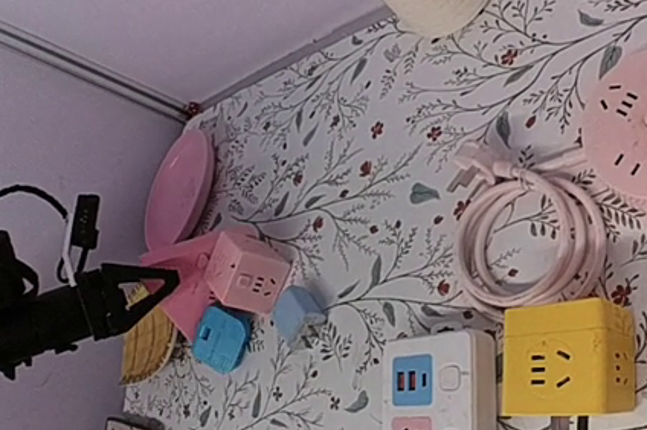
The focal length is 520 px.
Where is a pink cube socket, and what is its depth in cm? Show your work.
Position in the image: (244, 272)
Edges: (233, 307), (259, 242)
Span in the image = √((259 − 233)² + (307 − 242)²) = 70 px
Actual span ≈ 7.1 cm
Distance from the camera = focal length × actual span ÷ span in the image = 520 × 7.1 ÷ 70 = 52.7 cm
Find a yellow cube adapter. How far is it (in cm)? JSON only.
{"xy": [571, 351], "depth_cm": 24.2}
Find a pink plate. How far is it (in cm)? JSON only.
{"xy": [183, 179], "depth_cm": 76.4}
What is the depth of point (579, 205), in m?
0.323
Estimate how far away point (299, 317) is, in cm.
44.4
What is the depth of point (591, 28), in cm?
35.3
